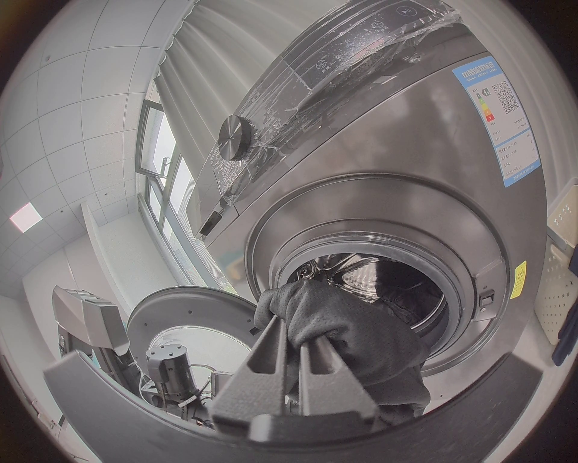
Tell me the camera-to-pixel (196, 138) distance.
36.0in.
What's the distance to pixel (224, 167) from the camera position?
8.3in.
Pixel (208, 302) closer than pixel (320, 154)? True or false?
False.
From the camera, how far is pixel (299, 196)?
7.1in.
